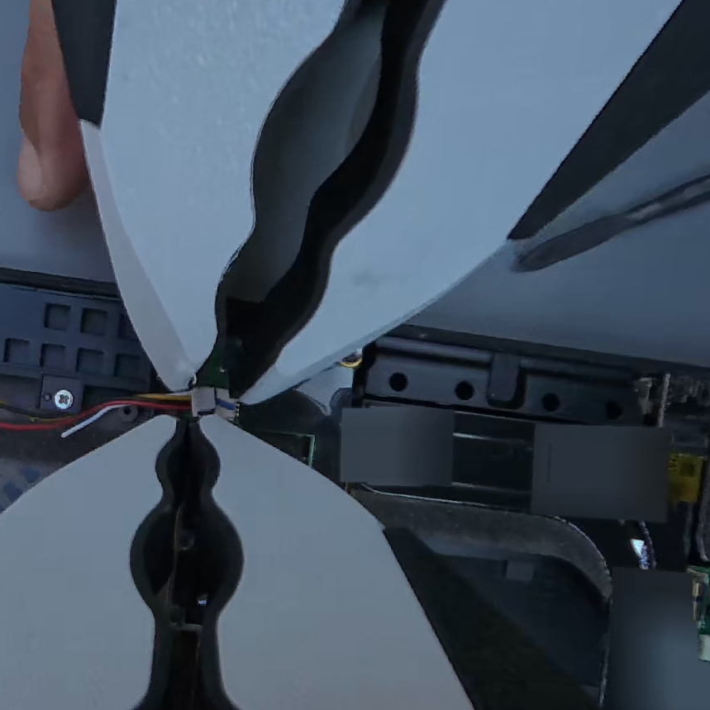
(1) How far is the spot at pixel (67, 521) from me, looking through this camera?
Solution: roughly 86 millimeters
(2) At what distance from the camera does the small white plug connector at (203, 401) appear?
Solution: roughly 130 millimeters
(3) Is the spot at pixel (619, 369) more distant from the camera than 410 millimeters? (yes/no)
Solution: no
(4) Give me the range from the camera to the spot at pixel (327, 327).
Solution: roughly 115 millimeters
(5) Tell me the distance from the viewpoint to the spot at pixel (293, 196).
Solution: roughly 163 millimeters
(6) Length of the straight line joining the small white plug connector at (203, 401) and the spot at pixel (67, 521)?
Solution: roughly 47 millimeters
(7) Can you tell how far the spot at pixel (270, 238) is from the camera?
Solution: roughly 160 millimeters
